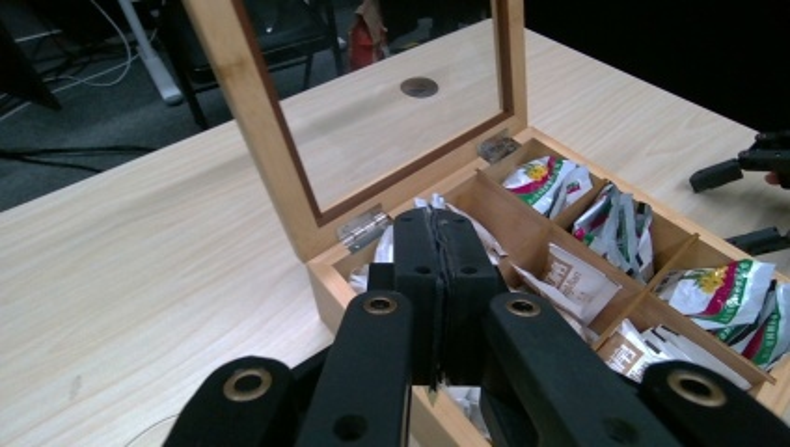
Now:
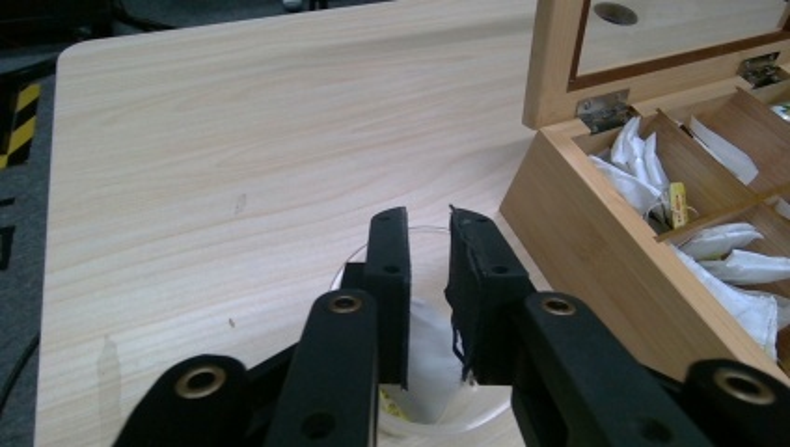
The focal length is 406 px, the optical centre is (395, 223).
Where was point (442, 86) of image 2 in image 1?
[266, 204]
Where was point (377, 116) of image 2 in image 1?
[206, 253]
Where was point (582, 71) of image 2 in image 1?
[326, 207]
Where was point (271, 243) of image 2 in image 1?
[107, 419]
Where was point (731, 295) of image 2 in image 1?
hidden
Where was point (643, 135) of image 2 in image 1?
hidden
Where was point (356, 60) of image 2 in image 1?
[184, 199]
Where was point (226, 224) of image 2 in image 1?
[60, 414]
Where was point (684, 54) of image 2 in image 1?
[423, 158]
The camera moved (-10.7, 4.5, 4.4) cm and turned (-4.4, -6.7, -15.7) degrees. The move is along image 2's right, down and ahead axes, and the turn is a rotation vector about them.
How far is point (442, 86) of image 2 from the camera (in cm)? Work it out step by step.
Match in image 1: (266, 204)
Lens distortion: small
Without the rotation = (266, 204) rotated by (4.4, 6.7, 15.7) degrees = (329, 147)
Parallax in x = 329 - 442 = -113 px
Pixels from centre = 329 - 395 = -66 px
Depth = (focal length · move right - pixels from centre · move ahead) / parallax = (406 · (-10.7) - (-66) · 4.4) / (-113) = (-4344.2 - (-290.4)) / (-113) = -4053.8 / (-113) = 35.9 cm
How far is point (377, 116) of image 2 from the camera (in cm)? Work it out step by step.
Match in image 1: (206, 253)
Lens distortion: small
Without the rotation = (206, 253) rotated by (4.4, 6.7, 15.7) degrees = (263, 178)
Parallax in x = 263 - 377 = -114 px
Pixels from centre = 263 - 395 = -132 px
Depth = (focal length · move right - pixels from centre · move ahead) / parallax = (406 · (-10.7) - (-132) · 4.4) / (-114) = (-4344.2 - (-580.8)) / (-114) = -3763.4 / (-114) = 33.0 cm
